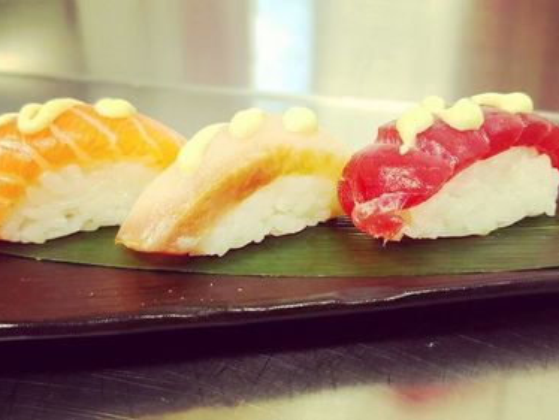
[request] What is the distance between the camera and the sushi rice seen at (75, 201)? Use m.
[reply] That's 0.268 meters.
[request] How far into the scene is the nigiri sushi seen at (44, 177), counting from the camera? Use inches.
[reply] Estimated at 10.4 inches.
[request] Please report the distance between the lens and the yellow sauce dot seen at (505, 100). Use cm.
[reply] 27.1 centimeters or so.
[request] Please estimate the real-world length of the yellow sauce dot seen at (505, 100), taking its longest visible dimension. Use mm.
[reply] I make the yellow sauce dot seen at (505, 100) about 15 millimeters.
